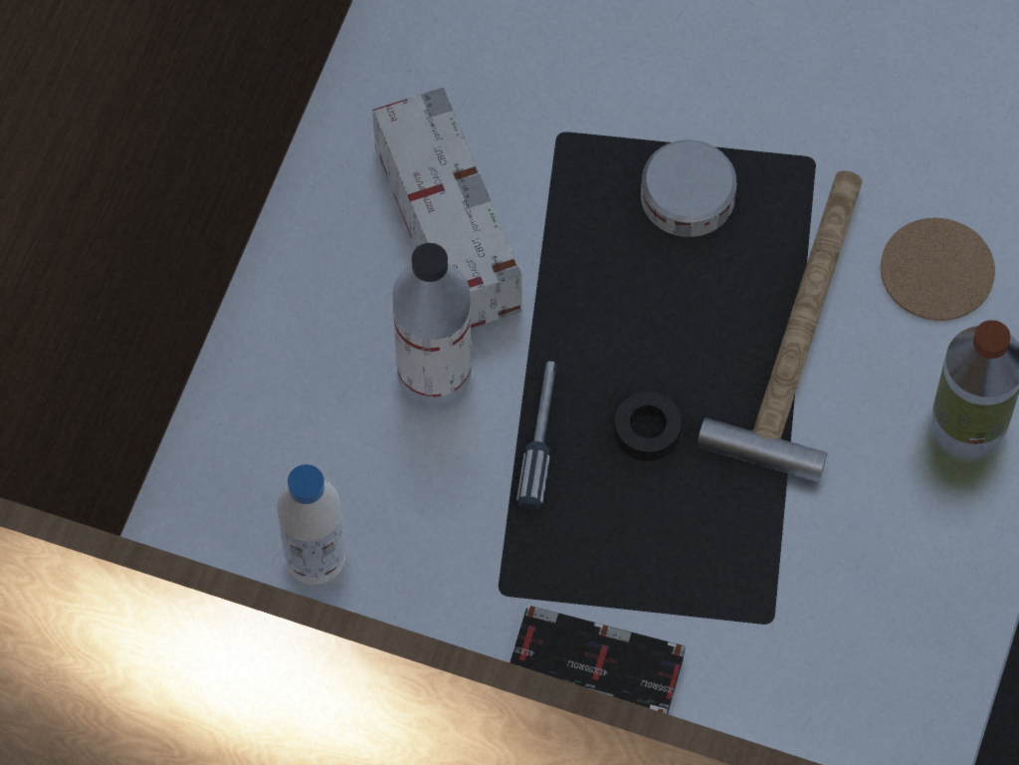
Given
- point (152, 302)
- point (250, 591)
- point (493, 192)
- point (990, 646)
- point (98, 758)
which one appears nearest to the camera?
point (250, 591)

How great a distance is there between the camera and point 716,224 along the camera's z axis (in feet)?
10.385

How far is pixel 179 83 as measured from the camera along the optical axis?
3.397 m

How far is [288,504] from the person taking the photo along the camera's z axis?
2.919 metres

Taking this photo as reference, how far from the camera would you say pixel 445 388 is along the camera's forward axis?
307.7 cm

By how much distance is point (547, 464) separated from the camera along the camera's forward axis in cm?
305.9

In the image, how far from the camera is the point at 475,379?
311.2cm

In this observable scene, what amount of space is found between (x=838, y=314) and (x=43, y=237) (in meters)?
0.706

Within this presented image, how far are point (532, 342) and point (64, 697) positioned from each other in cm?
63.4

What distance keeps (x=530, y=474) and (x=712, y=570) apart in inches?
6.93

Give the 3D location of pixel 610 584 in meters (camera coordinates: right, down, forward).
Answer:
(0.086, 0.172, 3.024)

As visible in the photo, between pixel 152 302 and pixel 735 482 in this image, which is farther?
pixel 152 302

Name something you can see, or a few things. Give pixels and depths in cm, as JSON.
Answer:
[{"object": "can", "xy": [688, 188], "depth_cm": 315.6}, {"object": "bottle", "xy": [977, 386], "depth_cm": 298.1}]

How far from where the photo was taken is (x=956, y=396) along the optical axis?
9.863 feet

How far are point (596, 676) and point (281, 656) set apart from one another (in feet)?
1.882

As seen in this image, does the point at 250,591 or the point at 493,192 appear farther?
the point at 493,192

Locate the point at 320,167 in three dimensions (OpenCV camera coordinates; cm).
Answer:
(-17.1, -19.4, 320.6)

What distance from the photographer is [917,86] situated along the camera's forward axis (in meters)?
3.245
